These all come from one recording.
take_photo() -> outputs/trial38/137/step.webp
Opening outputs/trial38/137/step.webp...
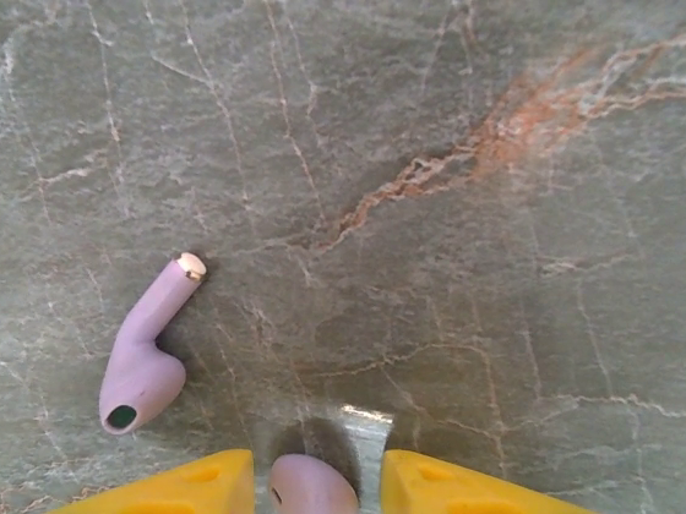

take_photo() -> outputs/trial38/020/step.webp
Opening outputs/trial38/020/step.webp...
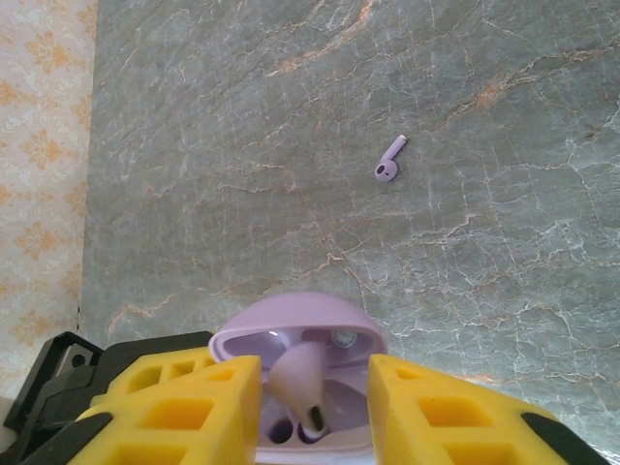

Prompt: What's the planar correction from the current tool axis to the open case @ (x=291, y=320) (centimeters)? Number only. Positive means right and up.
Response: -0.6, +1.0

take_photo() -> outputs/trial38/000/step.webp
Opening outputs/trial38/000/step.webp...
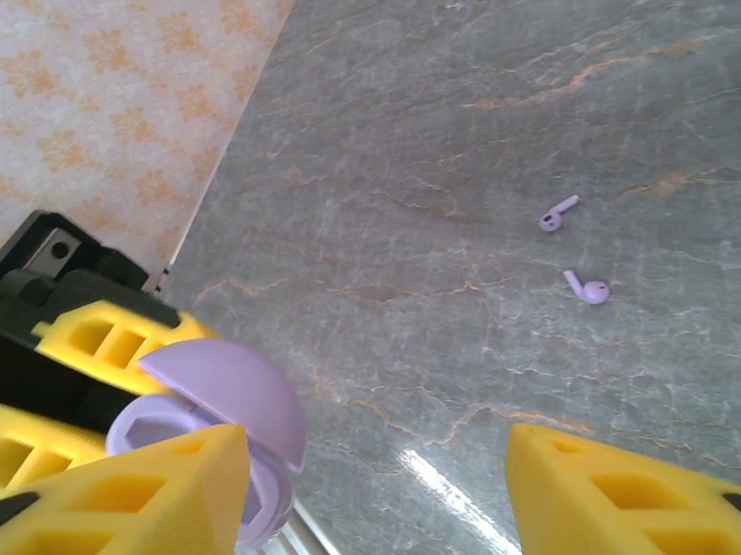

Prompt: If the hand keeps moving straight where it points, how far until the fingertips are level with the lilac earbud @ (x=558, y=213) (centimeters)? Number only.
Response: 24.2

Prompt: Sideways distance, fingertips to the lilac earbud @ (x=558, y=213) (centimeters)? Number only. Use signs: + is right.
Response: +13.2

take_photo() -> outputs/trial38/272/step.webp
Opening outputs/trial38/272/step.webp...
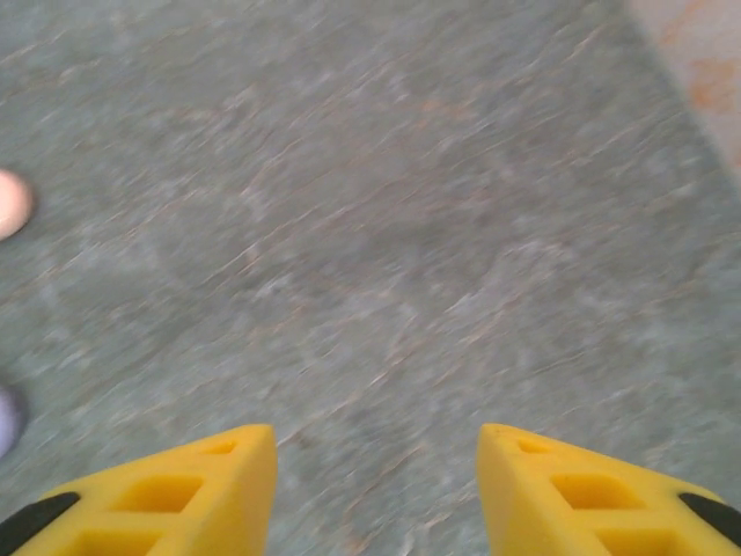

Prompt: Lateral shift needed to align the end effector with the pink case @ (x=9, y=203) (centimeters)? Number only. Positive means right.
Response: -24.4

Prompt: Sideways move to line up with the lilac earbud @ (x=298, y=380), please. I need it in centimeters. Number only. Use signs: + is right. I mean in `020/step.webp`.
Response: -0.4

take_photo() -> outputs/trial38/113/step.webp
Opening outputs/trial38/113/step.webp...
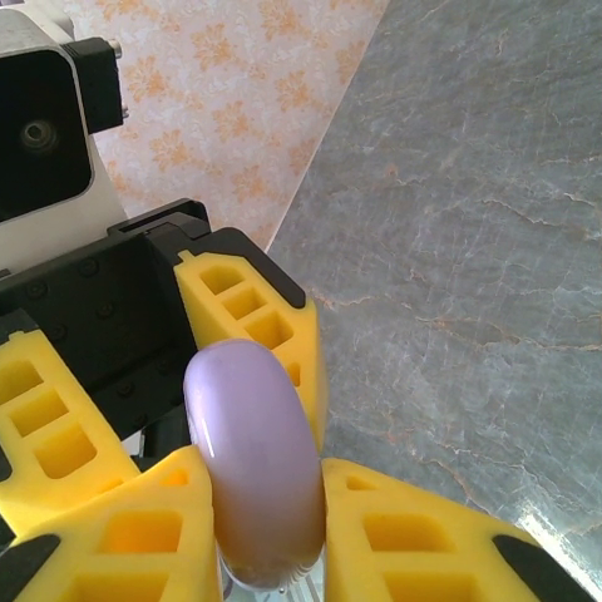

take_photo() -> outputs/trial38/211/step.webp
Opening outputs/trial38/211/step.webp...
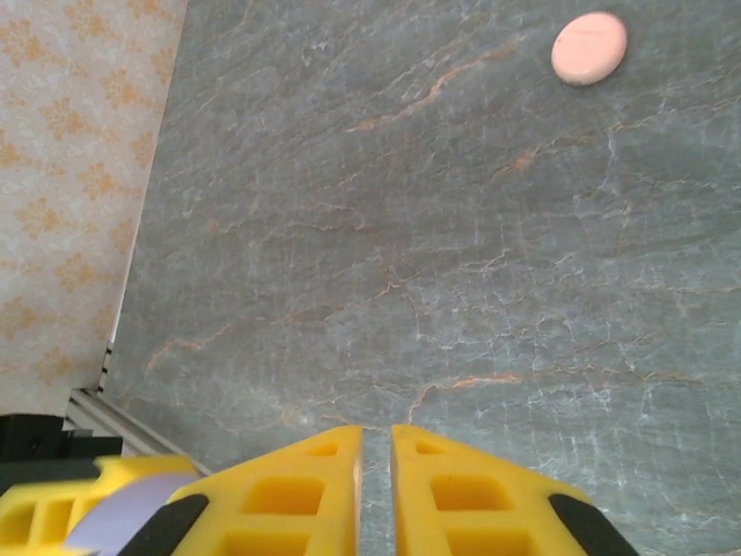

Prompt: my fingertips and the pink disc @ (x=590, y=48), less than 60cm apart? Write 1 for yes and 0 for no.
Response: 1

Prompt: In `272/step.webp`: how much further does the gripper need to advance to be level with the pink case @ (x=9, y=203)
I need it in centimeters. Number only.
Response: 22.0

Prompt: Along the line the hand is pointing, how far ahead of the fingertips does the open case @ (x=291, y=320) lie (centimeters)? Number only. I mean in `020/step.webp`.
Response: 0.8

